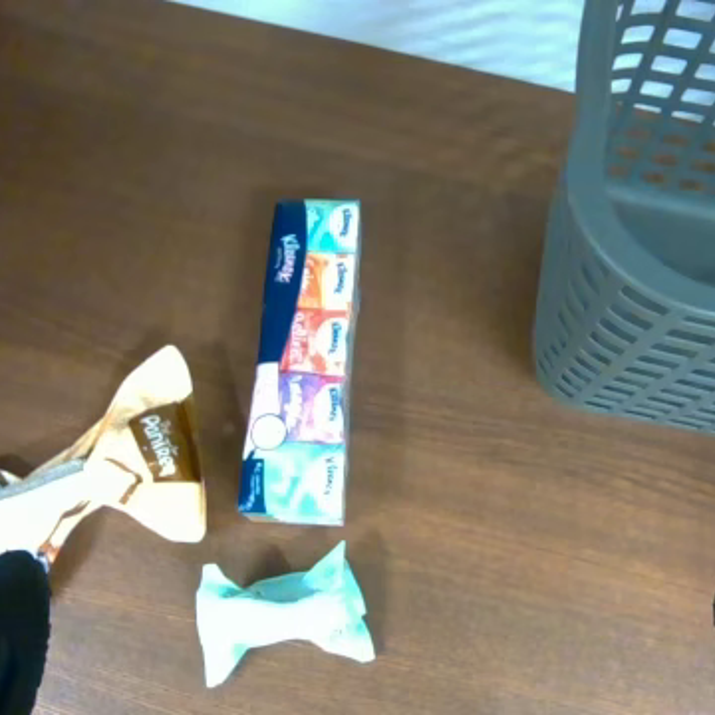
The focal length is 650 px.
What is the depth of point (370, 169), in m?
0.638
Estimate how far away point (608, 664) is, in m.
0.481
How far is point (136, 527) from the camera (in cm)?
49.3
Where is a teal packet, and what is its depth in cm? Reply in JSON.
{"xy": [300, 606], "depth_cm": 43.3}
